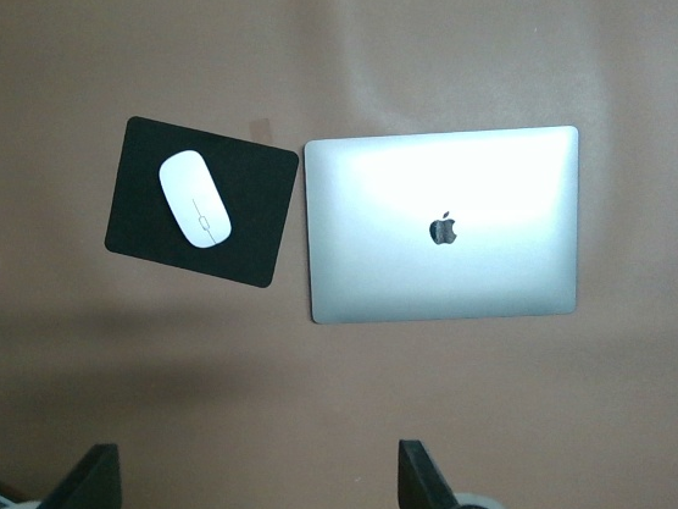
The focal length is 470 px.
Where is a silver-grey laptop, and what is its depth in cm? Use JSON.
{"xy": [435, 226], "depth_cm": 53.7}
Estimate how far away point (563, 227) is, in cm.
53.0
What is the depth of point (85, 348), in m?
0.58
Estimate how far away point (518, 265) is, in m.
0.54
